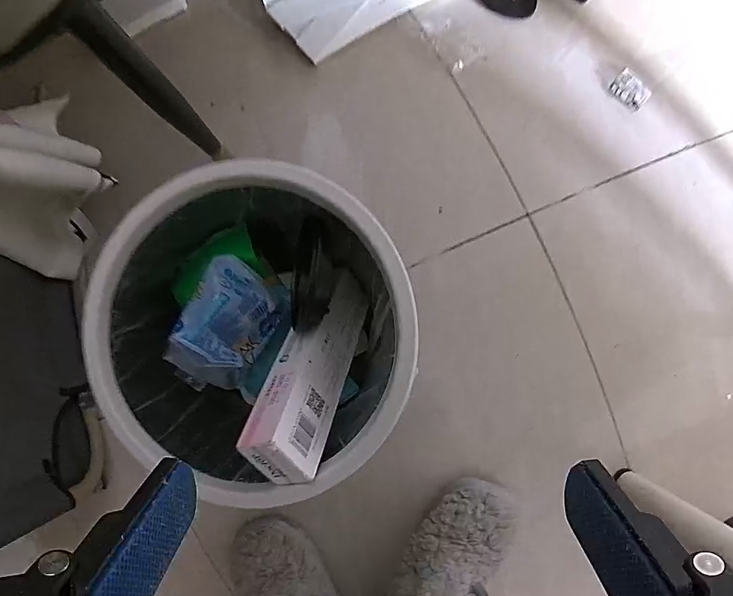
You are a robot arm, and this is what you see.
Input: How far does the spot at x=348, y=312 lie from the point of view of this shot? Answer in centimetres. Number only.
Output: 37
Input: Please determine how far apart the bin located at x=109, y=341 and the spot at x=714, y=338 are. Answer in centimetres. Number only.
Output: 69
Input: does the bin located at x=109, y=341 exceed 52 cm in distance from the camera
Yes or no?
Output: No.
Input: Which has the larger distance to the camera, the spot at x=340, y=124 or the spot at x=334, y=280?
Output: spot at x=340, y=124
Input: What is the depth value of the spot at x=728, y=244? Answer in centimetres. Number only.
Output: 51
